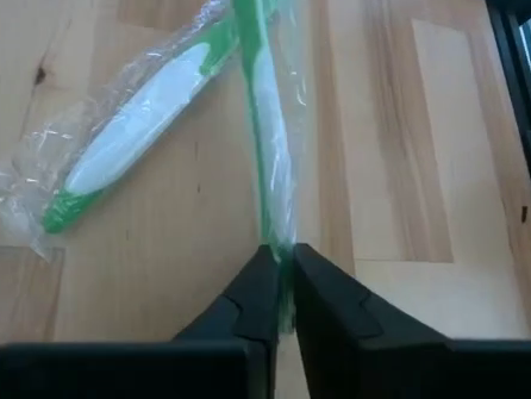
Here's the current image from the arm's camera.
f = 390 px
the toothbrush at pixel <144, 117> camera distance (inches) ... 4.4
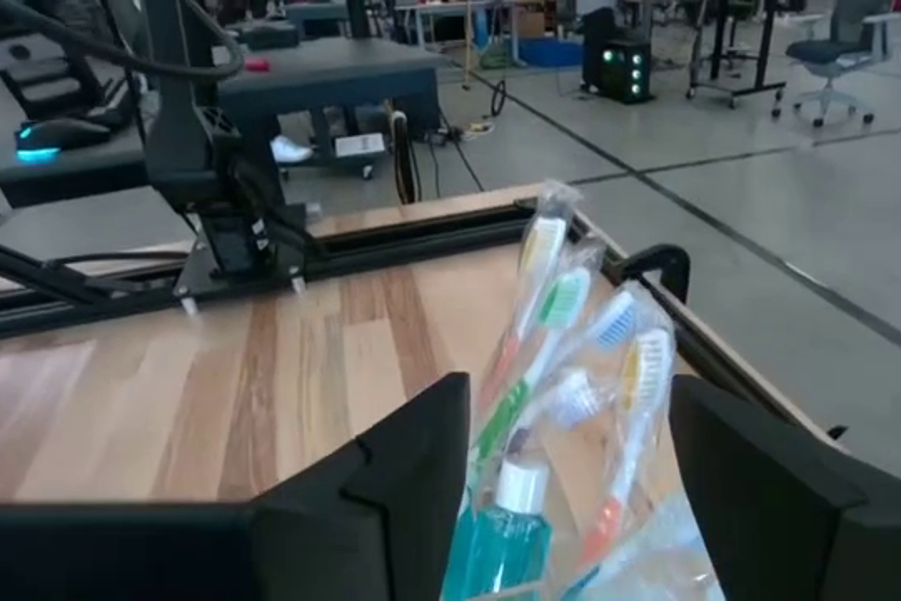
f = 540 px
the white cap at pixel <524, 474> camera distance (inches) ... 9.8
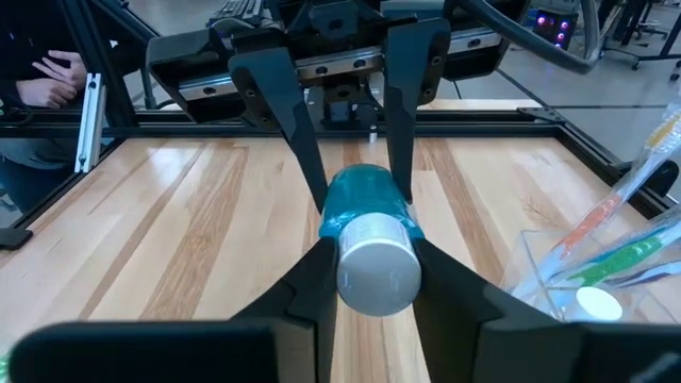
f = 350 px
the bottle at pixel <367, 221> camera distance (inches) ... 3.9
